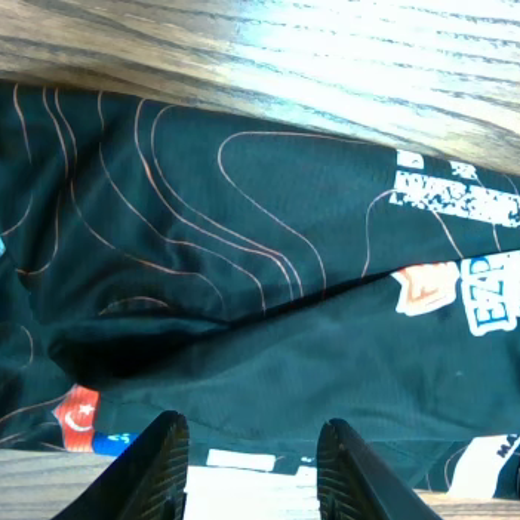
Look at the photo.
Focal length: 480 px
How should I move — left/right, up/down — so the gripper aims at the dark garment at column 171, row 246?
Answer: Left by 2.9cm, then up by 0.5cm.
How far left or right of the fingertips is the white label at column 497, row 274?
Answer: Right by 9.1cm.
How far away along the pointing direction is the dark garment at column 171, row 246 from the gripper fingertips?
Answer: About 8.2cm.
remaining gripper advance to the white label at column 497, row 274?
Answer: About 9.0cm.
